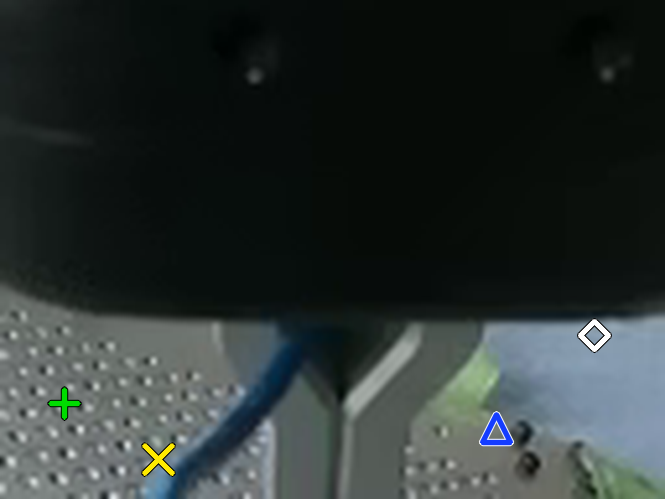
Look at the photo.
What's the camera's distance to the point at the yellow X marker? 24.1 in
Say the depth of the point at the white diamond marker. 35.2 in
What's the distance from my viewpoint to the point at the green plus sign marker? 24.6 in
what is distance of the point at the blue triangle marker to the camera 29.7 in
